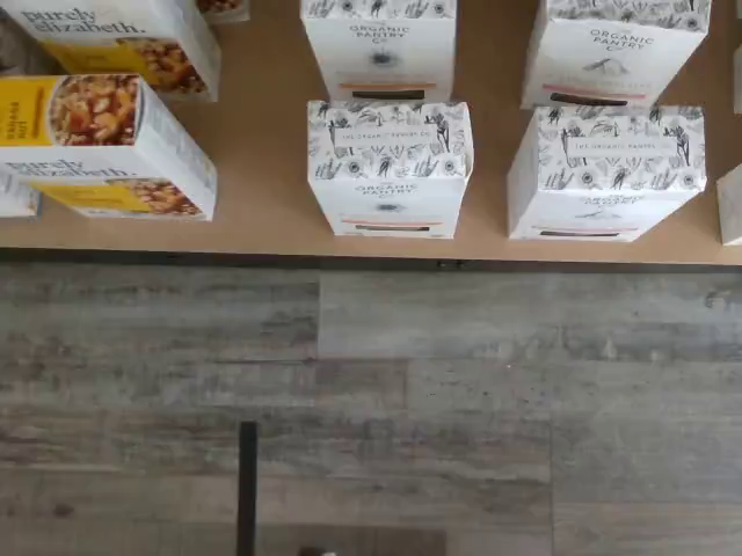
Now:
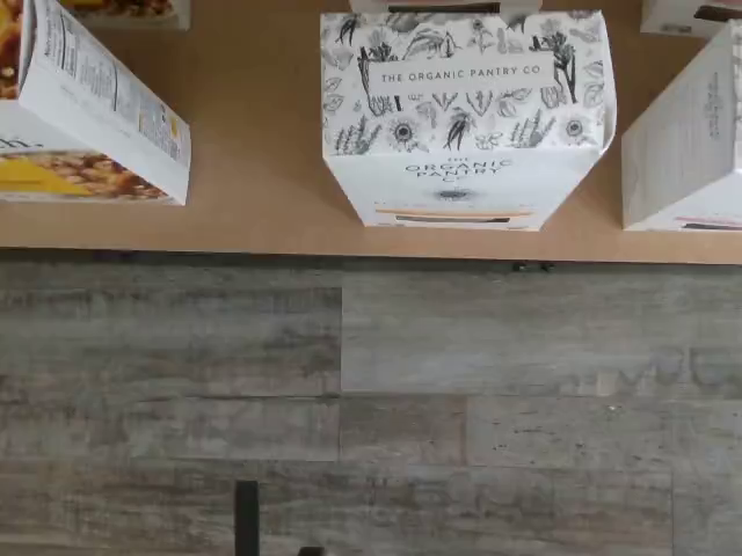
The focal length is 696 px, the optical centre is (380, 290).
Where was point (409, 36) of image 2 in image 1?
[358, 114]
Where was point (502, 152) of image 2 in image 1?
[410, 179]
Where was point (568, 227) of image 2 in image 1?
[472, 237]
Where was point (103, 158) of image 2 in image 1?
[169, 184]
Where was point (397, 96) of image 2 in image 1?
[350, 147]
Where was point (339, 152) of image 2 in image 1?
[317, 178]
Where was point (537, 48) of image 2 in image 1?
[428, 122]
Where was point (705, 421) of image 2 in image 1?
[572, 375]
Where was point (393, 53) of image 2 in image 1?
[349, 123]
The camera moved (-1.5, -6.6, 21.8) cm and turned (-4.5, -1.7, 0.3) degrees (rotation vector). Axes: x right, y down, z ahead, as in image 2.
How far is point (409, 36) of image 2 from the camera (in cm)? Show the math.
Same point in image 1: (358, 114)
Lens distortion: small
Without the rotation = (358, 114) rotated by (4.5, 1.7, -0.3) degrees = (377, 55)
Parallax in x = 377 - 409 = -32 px
Pixels from centre = 377 - 380 = -3 px
Depth = (focal length × move right - pixels from centre × move ahead) / parallax = (696 × (-1.5) - (-3) × 21.8) / (-32) = (-1044 - (-65.4)) / (-32) = -978.6 / (-32) = 30.6 cm
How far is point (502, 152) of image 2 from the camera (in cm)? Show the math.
Same point in image 1: (410, 179)
Lens distortion: small
Without the rotation = (410, 179) rotated by (4.5, 1.7, -0.3) degrees = (431, 122)
Parallax in x = 431 - 502 = -71 px
Pixels from centre = 431 - 380 = 51 px
Depth = (focal length × move right - pixels from centre × move ahead) / parallax = (696 × (-1.5) - 51 × 21.8) / (-71) = (-1044 - 1111.8) / (-71) = -2155.8 / (-71) = 30.4 cm
